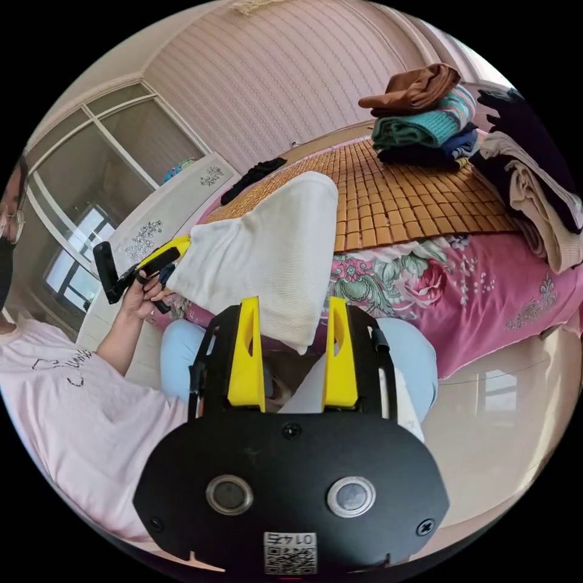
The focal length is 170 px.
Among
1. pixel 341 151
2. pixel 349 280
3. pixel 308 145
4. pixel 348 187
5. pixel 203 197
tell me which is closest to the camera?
pixel 349 280

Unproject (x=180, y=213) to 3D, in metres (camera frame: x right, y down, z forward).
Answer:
(-1.084, -0.806, 1.303)

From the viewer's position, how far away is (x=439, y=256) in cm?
18.5

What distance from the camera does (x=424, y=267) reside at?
0.194 metres

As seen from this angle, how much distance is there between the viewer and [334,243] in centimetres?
29.5

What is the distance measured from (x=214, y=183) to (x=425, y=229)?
2174mm

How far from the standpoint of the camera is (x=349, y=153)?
57.1cm

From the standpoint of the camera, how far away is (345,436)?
0.041 m

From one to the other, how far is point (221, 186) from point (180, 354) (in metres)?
2.011

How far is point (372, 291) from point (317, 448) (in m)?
0.226

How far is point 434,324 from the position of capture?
200 mm

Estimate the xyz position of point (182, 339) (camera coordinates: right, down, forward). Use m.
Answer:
(-0.360, 0.132, 0.474)

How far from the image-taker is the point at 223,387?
0.200 ft

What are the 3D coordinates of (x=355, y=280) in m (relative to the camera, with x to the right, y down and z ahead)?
(0.092, -0.026, 0.246)

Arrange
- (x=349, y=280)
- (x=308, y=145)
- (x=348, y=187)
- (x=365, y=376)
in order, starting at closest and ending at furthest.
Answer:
(x=365, y=376), (x=349, y=280), (x=348, y=187), (x=308, y=145)

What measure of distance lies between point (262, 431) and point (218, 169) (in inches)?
96.66

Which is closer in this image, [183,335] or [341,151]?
[183,335]

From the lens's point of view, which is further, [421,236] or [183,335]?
[183,335]

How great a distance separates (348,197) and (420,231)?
0.207 m

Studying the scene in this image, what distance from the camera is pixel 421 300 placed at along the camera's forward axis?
0.647 feet

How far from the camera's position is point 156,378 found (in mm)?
1162

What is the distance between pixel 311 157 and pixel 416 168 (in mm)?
735

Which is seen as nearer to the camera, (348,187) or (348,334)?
(348,334)
